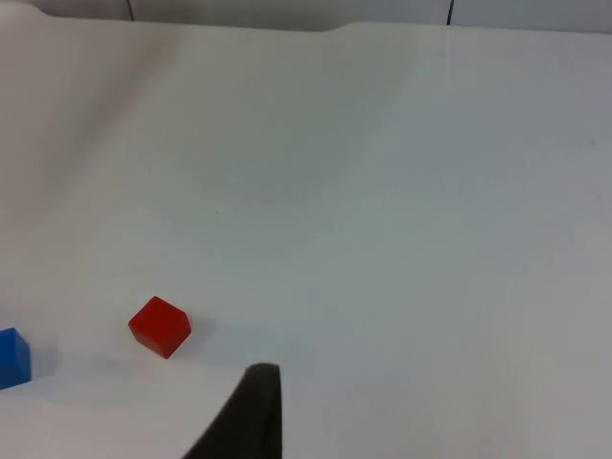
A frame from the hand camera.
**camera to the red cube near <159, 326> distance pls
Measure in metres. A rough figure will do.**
0.41 metres

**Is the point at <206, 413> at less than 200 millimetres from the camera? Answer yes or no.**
no

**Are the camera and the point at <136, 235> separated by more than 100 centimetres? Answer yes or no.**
no

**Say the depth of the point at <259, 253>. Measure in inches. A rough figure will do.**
19 inches

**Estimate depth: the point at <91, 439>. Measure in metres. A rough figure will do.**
0.39 metres

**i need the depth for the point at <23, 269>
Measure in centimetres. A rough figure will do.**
48 centimetres

